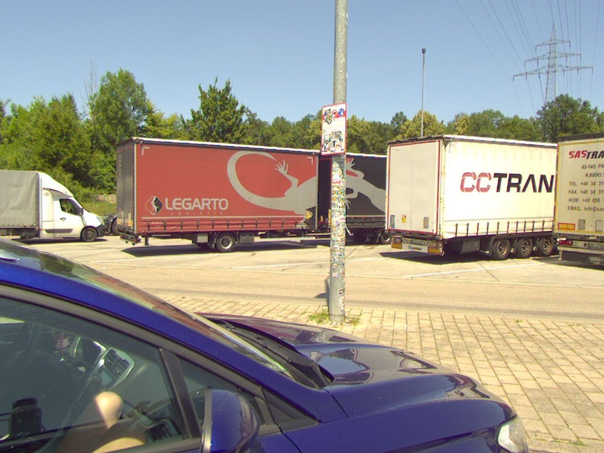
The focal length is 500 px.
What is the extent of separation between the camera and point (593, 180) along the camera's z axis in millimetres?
15810

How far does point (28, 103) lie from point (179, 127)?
44.0 feet

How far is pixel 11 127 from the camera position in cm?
4210

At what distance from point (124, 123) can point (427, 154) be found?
1199 inches

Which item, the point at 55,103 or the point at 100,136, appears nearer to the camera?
the point at 55,103

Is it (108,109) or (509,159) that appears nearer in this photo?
(509,159)

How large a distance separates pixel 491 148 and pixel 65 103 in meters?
38.7

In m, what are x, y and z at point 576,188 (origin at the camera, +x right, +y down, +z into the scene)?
(8.59, -1.15, 16.27)

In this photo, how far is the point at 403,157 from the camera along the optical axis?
17.3m

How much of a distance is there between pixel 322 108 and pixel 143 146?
1198 cm

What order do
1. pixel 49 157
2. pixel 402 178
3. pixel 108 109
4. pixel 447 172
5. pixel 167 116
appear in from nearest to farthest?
pixel 447 172
pixel 402 178
pixel 49 157
pixel 108 109
pixel 167 116

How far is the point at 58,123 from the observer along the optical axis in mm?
35810

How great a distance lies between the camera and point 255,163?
19.6m

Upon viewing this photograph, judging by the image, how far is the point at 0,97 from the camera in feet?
146

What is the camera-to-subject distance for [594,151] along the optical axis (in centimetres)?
1575

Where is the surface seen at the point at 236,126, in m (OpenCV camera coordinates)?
(-6.06, -8.75, 45.05)

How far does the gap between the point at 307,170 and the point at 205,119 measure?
2455 cm

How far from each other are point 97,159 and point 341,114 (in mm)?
35499

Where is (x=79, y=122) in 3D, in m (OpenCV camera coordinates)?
(-19.90, -8.93, 43.41)

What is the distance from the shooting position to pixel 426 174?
16434 millimetres

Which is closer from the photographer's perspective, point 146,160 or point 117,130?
point 146,160

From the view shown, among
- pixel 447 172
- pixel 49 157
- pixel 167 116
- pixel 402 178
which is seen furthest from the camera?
pixel 167 116

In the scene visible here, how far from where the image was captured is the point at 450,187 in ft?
53.7
